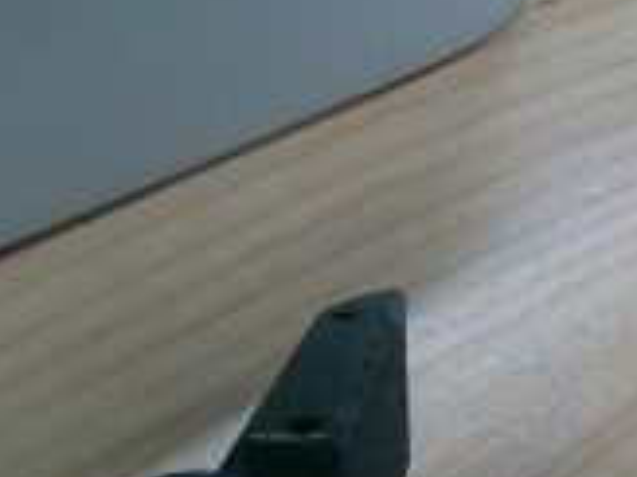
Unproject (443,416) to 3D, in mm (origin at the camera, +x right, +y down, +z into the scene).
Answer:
(19, 27, 128)

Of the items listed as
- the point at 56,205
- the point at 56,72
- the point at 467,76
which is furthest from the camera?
the point at 467,76

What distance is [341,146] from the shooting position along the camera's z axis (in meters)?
0.158

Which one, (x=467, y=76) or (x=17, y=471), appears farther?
(x=467, y=76)

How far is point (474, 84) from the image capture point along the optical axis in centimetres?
16.7

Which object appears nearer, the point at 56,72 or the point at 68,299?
the point at 56,72

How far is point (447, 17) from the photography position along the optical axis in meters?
0.156

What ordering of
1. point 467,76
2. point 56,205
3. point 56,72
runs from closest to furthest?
point 56,72 < point 56,205 < point 467,76

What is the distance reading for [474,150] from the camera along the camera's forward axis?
0.157 m

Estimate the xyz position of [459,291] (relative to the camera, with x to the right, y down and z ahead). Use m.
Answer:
(0.024, 0.009, 0.141)

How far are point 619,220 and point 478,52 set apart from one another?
0.047 meters

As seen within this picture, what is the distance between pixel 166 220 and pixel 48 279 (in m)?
0.020

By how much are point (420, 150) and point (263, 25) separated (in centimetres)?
3.9

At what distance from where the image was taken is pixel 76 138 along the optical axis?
0.431 ft

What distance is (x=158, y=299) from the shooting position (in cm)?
14.1

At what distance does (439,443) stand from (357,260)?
1.38 inches

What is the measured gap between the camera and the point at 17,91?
4.68 inches

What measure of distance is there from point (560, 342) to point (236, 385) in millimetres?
52

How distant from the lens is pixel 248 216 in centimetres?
15.0

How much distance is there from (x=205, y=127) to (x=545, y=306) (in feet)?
0.205

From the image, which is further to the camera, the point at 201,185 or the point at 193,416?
the point at 201,185

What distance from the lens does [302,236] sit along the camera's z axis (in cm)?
14.7

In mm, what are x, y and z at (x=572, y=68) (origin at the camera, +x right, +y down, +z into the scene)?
(52, -35, 170)
